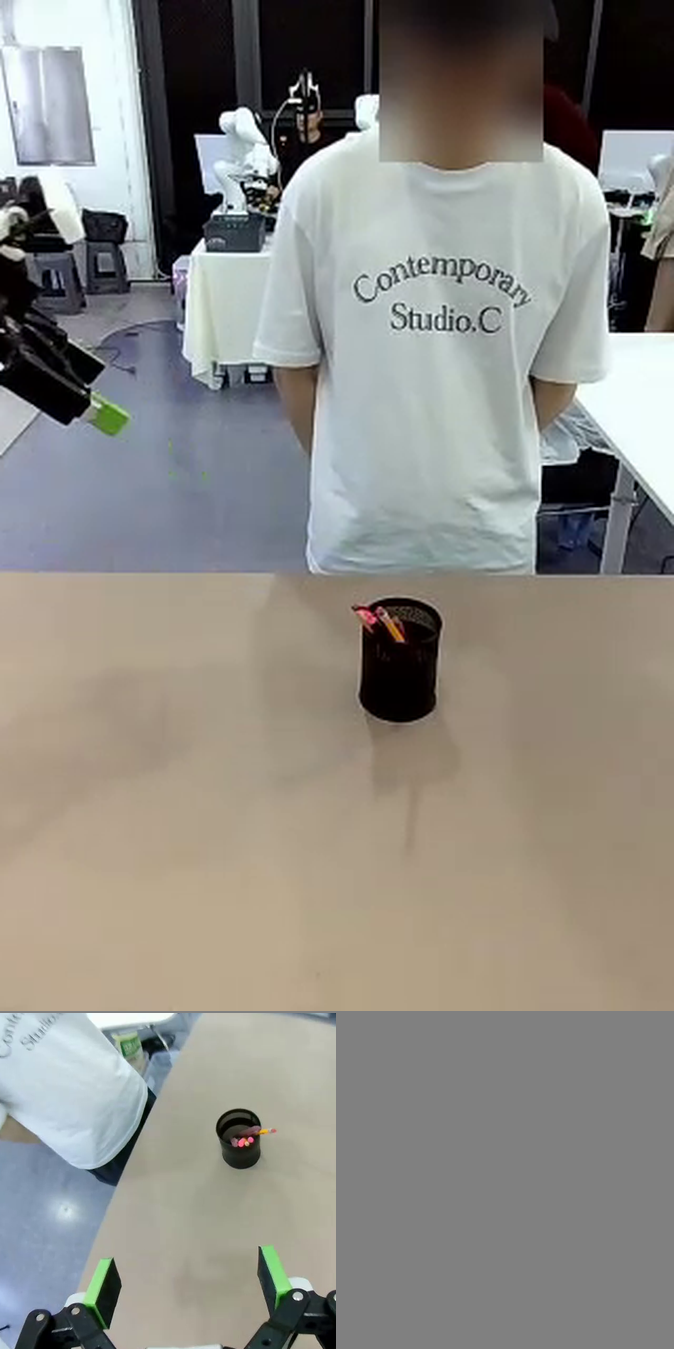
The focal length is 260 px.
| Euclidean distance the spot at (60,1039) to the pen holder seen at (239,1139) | 44.9 cm |
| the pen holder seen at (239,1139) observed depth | 44.2 cm |
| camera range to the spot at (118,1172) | 85.9 cm |
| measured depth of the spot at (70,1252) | 169.3 cm |
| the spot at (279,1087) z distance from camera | 56.4 cm |
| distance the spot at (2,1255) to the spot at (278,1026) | 247.0 cm |
